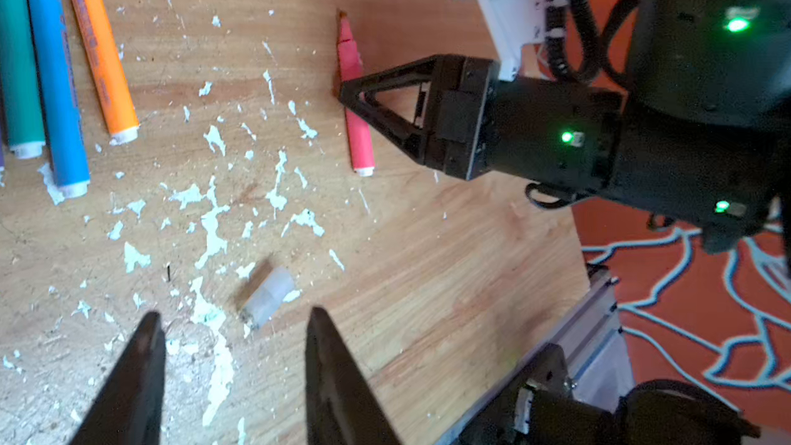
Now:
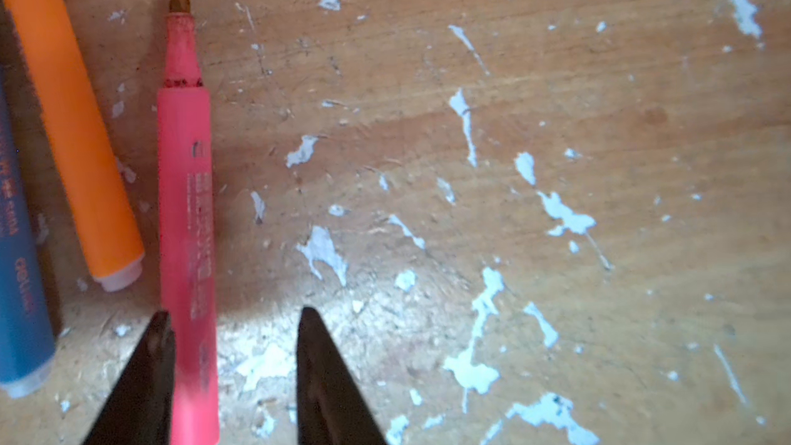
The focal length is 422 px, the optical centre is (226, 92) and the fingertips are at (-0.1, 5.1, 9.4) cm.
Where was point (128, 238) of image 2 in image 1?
[132, 115]
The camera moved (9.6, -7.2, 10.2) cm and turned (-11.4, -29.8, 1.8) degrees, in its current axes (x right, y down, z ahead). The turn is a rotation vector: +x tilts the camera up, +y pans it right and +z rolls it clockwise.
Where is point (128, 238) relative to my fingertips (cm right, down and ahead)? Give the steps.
Match in image 1: (132, 115)
Lens distortion: small
With the camera's turn undone = (132, 115) rotated by (11.4, 29.8, -1.8) degrees = (357, 28)
Parallax in x = 357 - 128 = 229 px
Pixels from centre = 357 - 226 = 131 px
Depth = (focal length × move right - pixels from centre × move ahead) / parallax = (422 × 9.6 - 131 × 10.2) / 229 = (4051.2 - 1336.2) / 229 = 2715 / 229 = 11.9 cm
Right of the camera ≈ -2.7 cm
Down from the camera ≈ 3.8 cm
From the fingertips = (right, down, depth) - fingertips = (-2.7, 3.8, 11.9) - (-0.1, 5.1, 9.4) = (-2.6, -1.3, 2.5) cm
Would closing now pinch that exact spot? no
